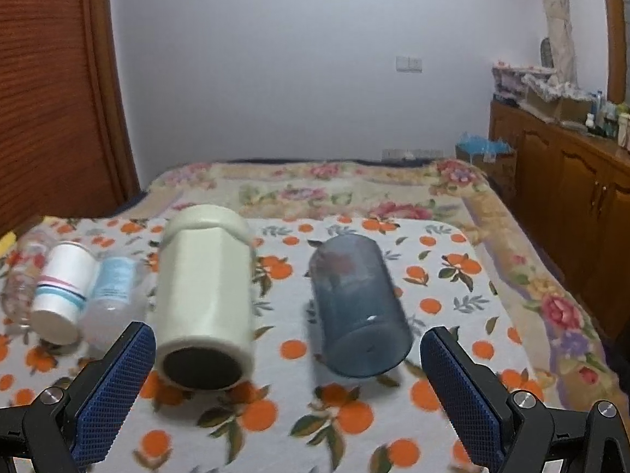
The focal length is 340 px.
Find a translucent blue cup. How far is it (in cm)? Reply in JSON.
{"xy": [365, 328], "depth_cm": 20.1}
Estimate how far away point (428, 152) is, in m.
2.11
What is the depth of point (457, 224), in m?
0.93
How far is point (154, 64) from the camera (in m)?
2.02
